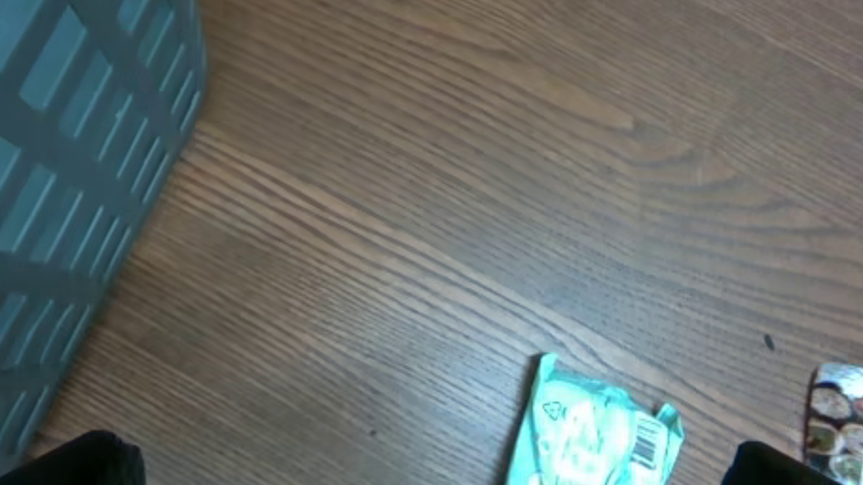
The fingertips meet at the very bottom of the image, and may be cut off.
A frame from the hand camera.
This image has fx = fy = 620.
(1) Are the gripper and the grey basket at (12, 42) aligned to within 2 inches?
Solution: no
(2) Looking at the image, is the small teal packet at (594, 457) situated on the gripper's left or right?
Solution: right
